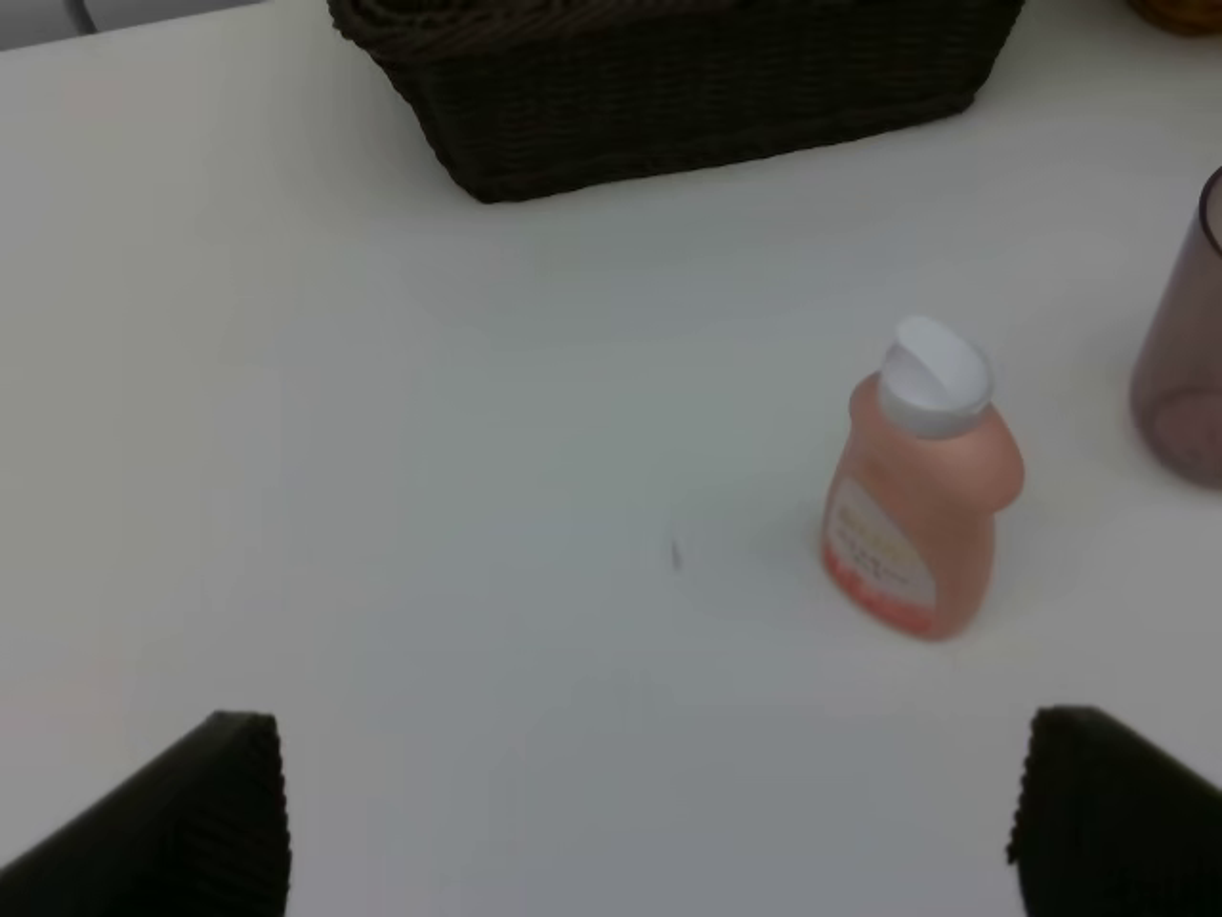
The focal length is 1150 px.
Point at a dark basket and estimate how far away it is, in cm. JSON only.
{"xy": [671, 98], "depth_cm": 46.0}
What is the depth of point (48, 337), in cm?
45.7
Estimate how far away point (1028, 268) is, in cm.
46.3
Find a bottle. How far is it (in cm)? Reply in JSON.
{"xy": [915, 497], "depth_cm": 31.6}
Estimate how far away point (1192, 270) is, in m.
0.344
